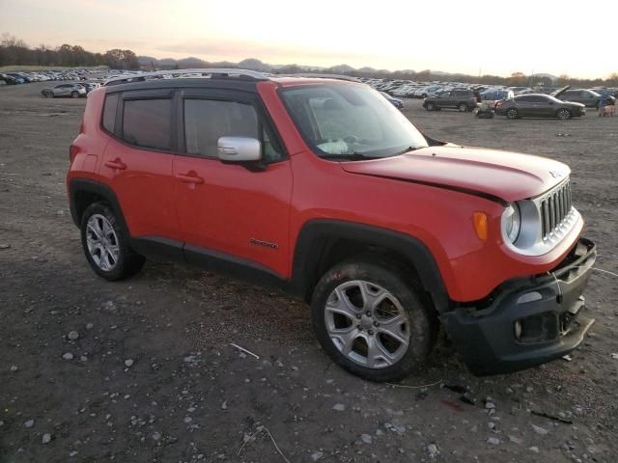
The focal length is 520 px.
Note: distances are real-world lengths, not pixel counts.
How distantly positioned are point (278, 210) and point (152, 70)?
295cm

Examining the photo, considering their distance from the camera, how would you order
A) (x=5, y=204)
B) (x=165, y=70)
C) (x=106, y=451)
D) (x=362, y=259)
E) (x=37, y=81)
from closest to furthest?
(x=106, y=451), (x=362, y=259), (x=165, y=70), (x=5, y=204), (x=37, y=81)

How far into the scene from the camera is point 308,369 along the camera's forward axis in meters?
3.61

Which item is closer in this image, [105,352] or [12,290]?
[105,352]

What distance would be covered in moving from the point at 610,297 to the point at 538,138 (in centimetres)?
1596

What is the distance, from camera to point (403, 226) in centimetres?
301

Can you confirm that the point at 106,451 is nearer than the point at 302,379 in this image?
Yes

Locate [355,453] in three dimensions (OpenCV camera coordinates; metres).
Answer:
(0.25, 1.20, 2.80)

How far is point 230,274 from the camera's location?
405cm

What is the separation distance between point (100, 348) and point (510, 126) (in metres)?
24.3

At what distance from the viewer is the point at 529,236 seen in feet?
9.98

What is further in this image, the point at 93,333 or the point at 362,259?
the point at 93,333

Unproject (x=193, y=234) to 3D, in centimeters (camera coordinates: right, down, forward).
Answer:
(-93, 3, 421)

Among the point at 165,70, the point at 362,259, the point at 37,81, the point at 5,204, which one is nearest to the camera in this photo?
the point at 362,259

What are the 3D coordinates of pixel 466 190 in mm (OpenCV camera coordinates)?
(881, -229, 2902)

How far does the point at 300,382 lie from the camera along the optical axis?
3467 millimetres

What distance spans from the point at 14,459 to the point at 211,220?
6.48ft

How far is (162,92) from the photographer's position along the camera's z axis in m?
4.38

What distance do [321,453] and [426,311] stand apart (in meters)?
1.03

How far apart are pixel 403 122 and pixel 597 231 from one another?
371cm

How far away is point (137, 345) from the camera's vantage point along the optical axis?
13.1ft

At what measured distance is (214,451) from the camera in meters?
2.83

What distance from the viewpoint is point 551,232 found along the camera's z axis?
10.9 ft
